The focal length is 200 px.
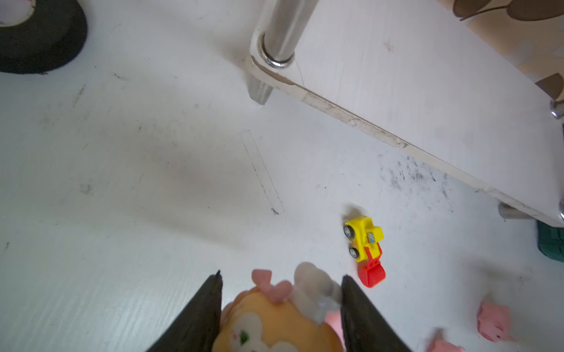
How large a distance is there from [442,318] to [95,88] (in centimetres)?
45.9

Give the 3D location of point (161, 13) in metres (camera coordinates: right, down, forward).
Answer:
(-0.119, -0.151, 0.195)

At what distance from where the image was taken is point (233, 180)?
0.195m

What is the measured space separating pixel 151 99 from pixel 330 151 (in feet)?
0.631

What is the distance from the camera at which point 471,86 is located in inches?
9.76

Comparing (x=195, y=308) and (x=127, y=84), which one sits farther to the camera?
(x=127, y=84)

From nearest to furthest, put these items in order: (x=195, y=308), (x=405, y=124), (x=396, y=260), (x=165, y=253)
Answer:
(x=195, y=308) → (x=165, y=253) → (x=405, y=124) → (x=396, y=260)

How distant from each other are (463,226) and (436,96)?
0.674ft

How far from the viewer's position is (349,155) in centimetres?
24.8

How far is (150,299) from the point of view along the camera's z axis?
6.27 inches

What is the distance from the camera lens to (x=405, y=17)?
22.2 centimetres

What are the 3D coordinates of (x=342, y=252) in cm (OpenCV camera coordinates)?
(7.0, 8.3, 22.5)

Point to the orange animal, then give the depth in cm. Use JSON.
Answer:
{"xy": [274, 322], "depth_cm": 6.8}

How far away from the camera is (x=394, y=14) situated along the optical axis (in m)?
0.217

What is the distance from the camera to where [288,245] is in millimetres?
205

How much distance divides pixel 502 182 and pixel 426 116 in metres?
0.138

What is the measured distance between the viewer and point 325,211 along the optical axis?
0.740 ft

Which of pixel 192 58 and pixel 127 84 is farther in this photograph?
pixel 192 58
